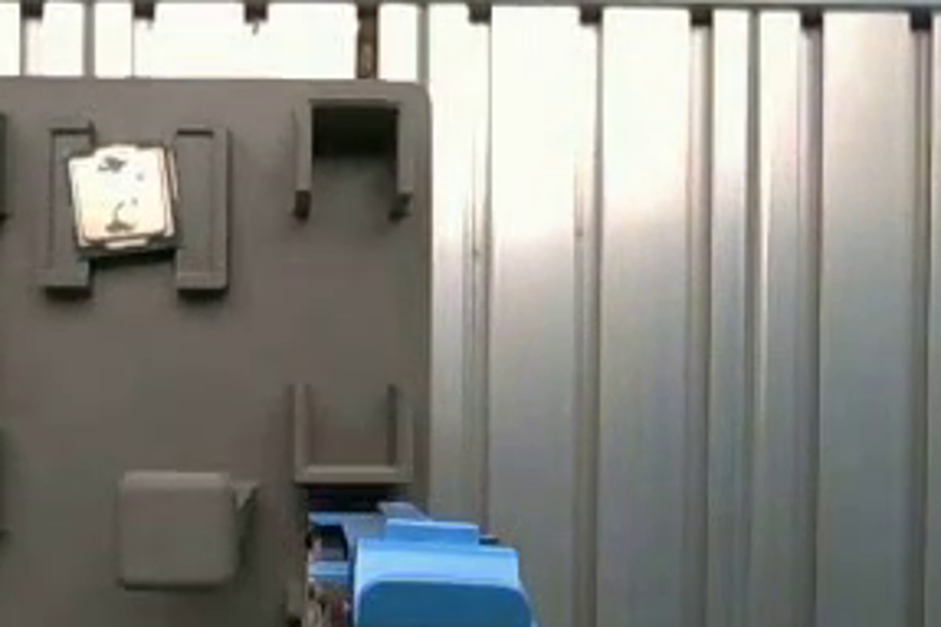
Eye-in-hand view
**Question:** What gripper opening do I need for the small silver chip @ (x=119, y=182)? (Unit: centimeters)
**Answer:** Around 3.6cm.

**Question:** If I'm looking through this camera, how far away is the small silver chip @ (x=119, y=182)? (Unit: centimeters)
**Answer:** Around 44.1cm.

